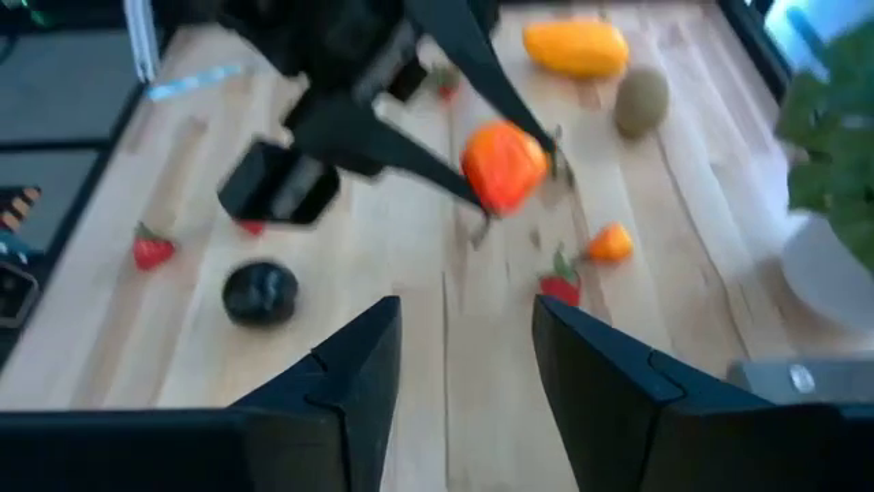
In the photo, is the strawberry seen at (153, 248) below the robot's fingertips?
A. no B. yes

A.

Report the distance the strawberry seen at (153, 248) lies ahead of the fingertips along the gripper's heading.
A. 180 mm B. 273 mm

B.

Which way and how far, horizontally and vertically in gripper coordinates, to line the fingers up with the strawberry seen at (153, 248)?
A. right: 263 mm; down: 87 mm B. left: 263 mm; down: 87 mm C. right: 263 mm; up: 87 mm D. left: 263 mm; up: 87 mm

B.

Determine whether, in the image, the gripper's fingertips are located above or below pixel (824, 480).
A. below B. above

B.

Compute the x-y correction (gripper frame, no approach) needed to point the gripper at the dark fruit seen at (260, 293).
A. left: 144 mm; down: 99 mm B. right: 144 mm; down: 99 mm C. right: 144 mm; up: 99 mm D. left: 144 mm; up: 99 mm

A.

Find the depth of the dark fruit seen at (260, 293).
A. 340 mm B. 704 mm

A.

